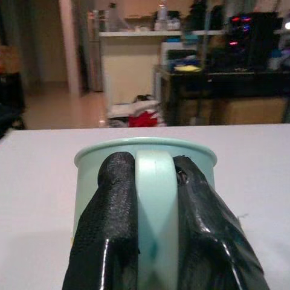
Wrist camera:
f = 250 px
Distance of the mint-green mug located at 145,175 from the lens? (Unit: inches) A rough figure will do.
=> 3 in
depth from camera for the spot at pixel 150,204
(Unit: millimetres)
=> 71 mm
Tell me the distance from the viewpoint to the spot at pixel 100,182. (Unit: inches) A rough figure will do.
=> 3 in
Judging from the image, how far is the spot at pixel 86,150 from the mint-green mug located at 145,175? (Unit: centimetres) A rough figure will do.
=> 6 cm
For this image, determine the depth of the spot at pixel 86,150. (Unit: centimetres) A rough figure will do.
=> 12 cm
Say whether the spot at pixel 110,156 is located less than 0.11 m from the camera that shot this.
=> Yes
